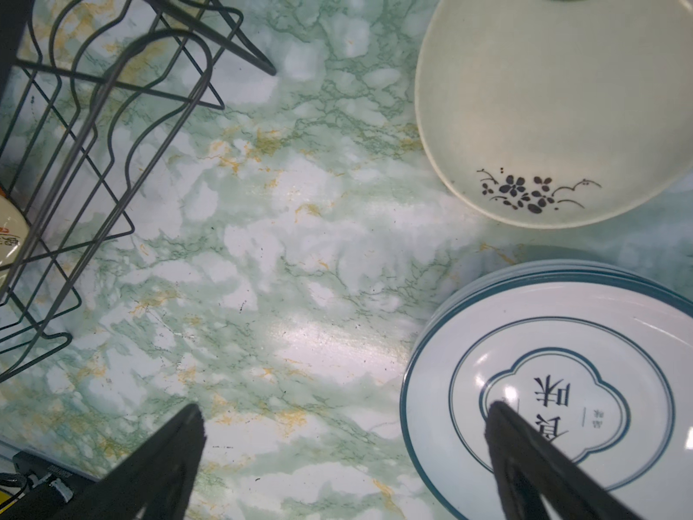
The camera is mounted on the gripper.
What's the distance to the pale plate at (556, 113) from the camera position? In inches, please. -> 6.5in, roughly.
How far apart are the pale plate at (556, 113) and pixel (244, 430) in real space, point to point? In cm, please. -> I get 36.0cm.
